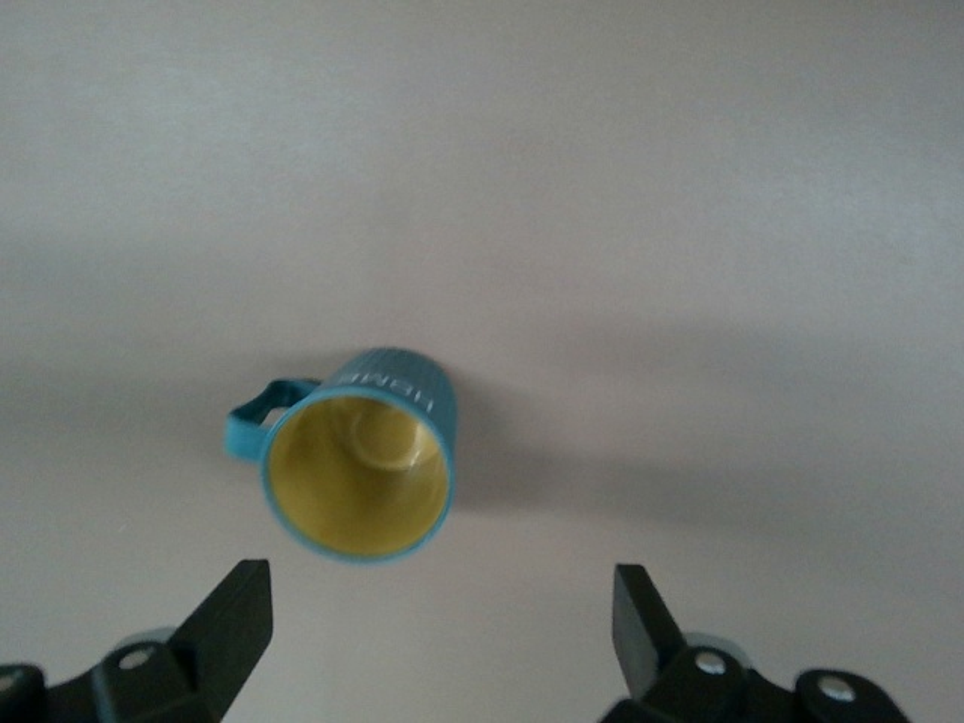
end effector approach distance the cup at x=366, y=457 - 17.9 centimeters
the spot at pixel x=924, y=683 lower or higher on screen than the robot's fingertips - lower
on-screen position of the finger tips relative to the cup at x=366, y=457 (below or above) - below
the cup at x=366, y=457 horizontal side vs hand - left
